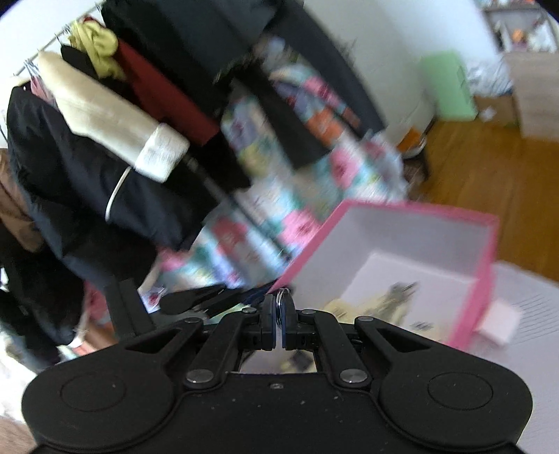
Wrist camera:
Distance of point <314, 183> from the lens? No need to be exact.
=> 99 cm
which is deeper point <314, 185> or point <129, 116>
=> Point <314, 185>
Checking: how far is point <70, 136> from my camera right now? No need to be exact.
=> 38 cm
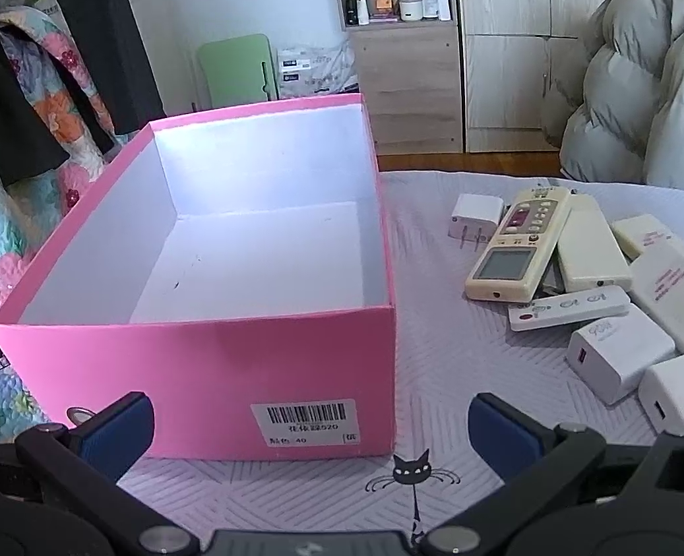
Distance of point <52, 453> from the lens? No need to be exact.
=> 7 cm
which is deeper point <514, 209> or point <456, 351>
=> Point <514, 209>
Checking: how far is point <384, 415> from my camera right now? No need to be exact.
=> 23 cm
